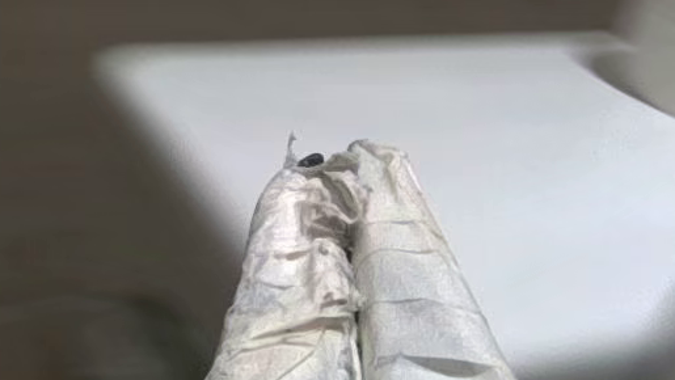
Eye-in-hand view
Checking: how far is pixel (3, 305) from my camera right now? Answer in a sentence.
Along the camera's viewing axis, pixel (3, 305) is 41.9cm out.
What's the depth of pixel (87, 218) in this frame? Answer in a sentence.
Seen from the camera, pixel (87, 218) lies at a depth of 42.3cm.
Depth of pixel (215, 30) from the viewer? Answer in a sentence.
The depth of pixel (215, 30) is 41.6cm.
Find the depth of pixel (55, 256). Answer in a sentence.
The range from the camera to pixel (55, 256) is 42.2cm.
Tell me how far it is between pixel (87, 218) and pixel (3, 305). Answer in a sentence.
Pixel (87, 218) and pixel (3, 305) are 6.3cm apart.
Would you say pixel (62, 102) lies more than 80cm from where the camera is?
No.
